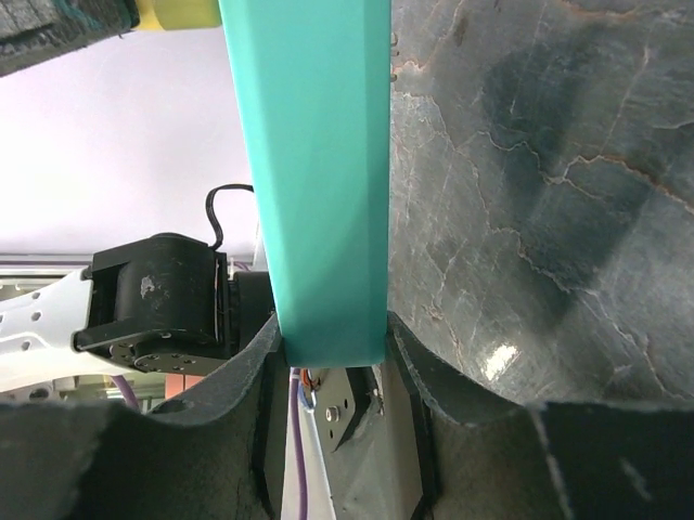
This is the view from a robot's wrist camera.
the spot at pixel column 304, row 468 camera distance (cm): 34
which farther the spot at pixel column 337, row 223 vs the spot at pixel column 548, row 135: spot at pixel column 548, row 135
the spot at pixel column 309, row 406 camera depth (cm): 36
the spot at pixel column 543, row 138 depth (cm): 13
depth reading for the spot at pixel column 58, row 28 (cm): 8
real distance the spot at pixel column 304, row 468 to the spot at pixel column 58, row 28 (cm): 34
